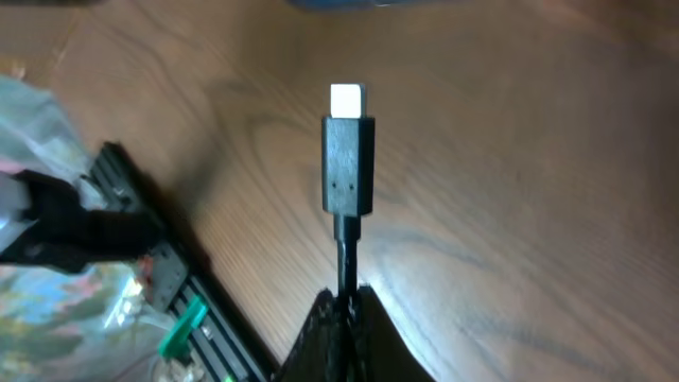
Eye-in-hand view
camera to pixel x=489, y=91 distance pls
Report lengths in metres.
0.274 metres.
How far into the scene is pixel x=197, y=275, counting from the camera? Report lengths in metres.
0.388 metres.
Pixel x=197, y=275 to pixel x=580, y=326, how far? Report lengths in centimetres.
35.7 centimetres.
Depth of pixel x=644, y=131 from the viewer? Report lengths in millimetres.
222 millimetres.
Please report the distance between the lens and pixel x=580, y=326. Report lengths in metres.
0.225 metres.
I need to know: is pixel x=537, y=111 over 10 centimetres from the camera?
Yes.
